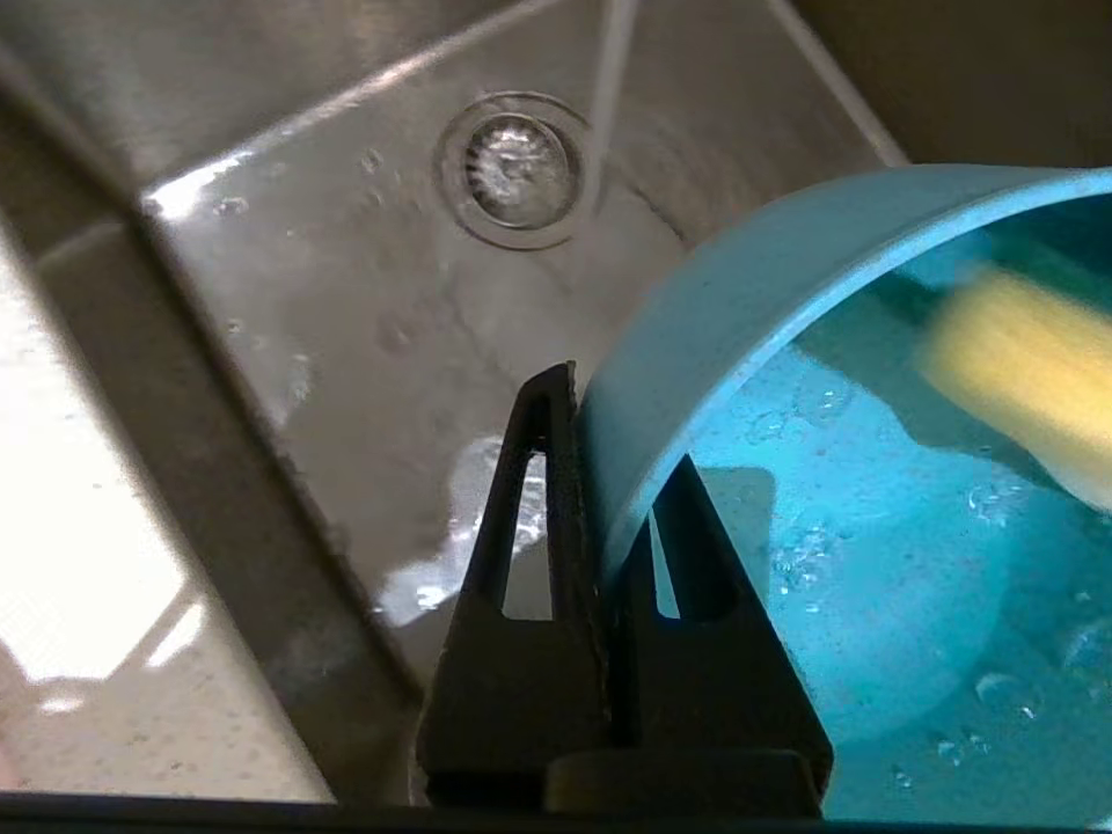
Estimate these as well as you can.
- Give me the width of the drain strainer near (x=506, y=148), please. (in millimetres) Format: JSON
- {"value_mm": 92}
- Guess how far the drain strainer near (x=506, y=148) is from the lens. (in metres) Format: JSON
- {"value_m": 0.483}
